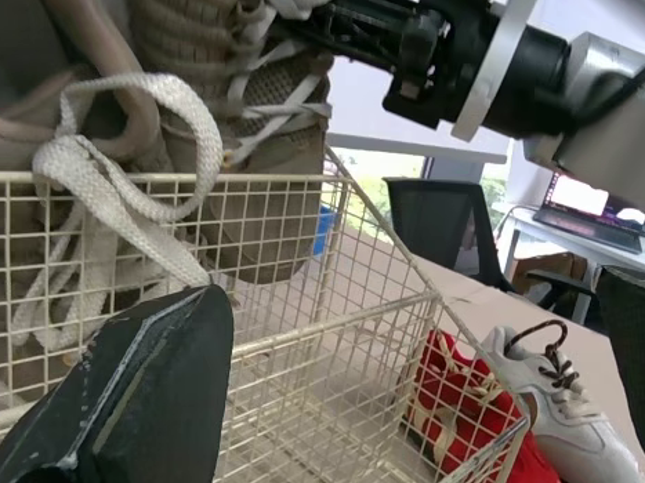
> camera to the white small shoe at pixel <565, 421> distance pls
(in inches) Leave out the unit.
14.7
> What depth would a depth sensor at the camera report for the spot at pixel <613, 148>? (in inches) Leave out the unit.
8.5
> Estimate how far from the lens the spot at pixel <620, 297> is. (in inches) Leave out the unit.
3.5
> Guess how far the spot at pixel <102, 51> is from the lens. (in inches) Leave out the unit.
7.1
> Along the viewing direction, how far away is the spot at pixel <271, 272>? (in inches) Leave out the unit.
11.3
